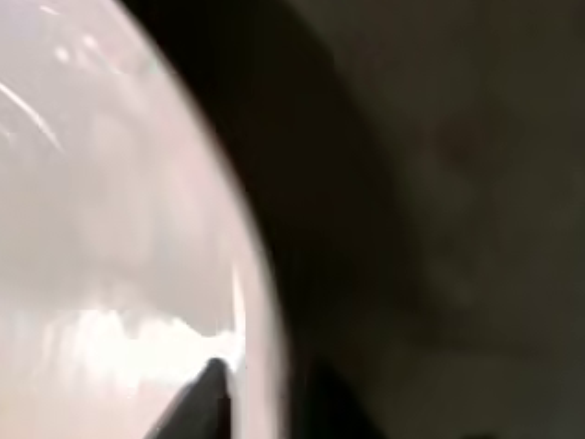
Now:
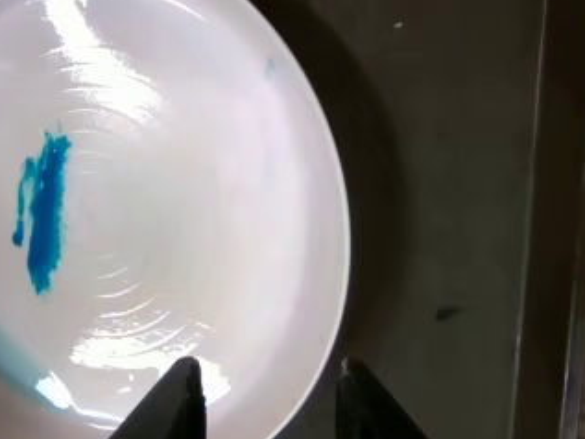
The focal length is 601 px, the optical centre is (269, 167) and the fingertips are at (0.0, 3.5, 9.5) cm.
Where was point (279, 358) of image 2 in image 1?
out of view
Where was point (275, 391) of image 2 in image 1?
out of view
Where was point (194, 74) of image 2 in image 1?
[27, 80]
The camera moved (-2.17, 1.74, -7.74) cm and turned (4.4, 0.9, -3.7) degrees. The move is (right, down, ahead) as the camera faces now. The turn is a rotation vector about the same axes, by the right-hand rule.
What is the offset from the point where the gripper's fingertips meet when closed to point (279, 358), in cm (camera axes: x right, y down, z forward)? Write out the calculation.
In image 1: out of view, so can't triangulate
Depth ~ 18.6 cm
Right of the camera = (x - centre x) * depth / focal length = (279 - 269) * 18.6 / 601 = 0.3 cm
Down from the camera = (y - centre y) * depth / focal length = (358 - 167) * 18.6 / 601 = 5.9 cm
From the fingertips = (right, down, depth) - fingertips = (0.3, 5.9, 18.6) - (0.0, 3.5, 9.5) = (0.3, 2.4, 9.1) cm
Is that point where the fingertips would close? no
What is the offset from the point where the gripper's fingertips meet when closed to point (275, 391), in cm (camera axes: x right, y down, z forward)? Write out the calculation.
In image 1: out of view, so can't triangulate
Depth ~ 18.3 cm
Right of the camera = (x - centre x) * depth / focal length = (275 - 269) * 18.3 / 601 = 0.2 cm
Down from the camera = (y - centre y) * depth / focal length = (391 - 167) * 18.3 / 601 = 6.8 cm
From the fingertips = (right, down, depth) - fingertips = (0.2, 6.8, 18.3) - (0.0, 3.5, 9.5) = (0.2, 3.3, 8.8) cm
Is that point where the fingertips would close? no
